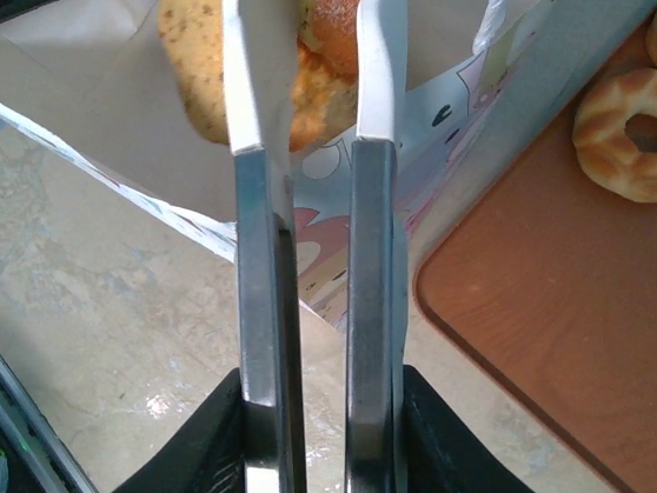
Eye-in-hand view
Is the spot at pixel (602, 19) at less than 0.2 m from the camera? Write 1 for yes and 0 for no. 0
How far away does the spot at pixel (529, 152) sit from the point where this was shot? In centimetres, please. 36.8 cm or so.
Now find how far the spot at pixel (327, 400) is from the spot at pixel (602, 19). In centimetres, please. I'd say 39.0 cm.
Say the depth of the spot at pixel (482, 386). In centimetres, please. It's about 34.1 cm away.
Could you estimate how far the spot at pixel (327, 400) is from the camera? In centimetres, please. 35.2 cm.
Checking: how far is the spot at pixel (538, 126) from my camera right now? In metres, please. Approximately 0.375 m.
